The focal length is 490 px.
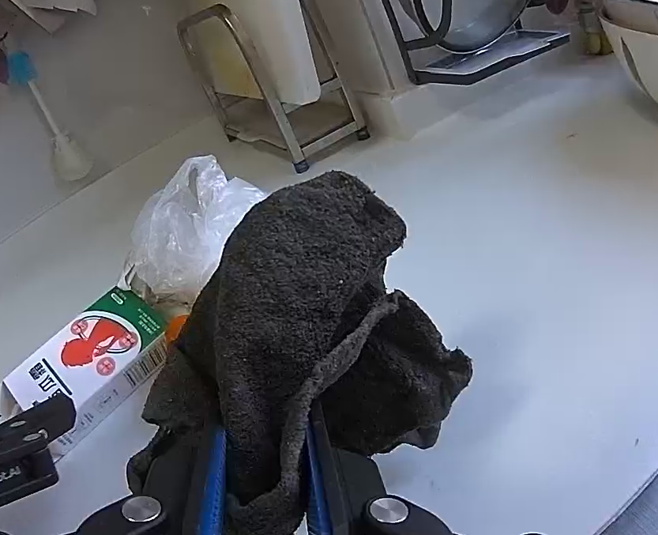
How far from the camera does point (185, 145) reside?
591mm

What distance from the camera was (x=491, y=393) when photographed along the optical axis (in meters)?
0.190

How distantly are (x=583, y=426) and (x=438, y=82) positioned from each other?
12.15 inches

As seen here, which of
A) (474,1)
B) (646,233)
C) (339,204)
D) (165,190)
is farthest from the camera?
(474,1)

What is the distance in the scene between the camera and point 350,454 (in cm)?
9.5

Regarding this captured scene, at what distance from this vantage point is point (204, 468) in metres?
0.086

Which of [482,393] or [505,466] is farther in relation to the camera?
[482,393]

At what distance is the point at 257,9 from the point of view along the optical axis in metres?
0.342

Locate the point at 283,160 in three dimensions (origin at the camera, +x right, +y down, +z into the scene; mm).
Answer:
(-44, -108, 482)

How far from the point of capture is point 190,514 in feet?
0.237

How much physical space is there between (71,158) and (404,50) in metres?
0.405

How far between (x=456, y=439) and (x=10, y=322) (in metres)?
0.435

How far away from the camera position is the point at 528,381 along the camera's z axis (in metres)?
0.188

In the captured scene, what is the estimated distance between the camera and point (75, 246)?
20.11 inches

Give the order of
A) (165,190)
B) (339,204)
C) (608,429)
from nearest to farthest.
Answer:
(339,204) → (608,429) → (165,190)

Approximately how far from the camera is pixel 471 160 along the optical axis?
0.356 metres

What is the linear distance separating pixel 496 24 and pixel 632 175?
211 mm

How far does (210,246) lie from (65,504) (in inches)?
6.20

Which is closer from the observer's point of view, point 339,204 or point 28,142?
point 339,204

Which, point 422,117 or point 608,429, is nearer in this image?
point 608,429

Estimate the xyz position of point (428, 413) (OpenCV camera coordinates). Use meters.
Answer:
(0.029, 0.041, 0.132)

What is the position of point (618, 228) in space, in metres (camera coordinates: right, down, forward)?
(0.165, -0.025, 0.241)

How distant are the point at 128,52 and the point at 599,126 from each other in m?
0.509
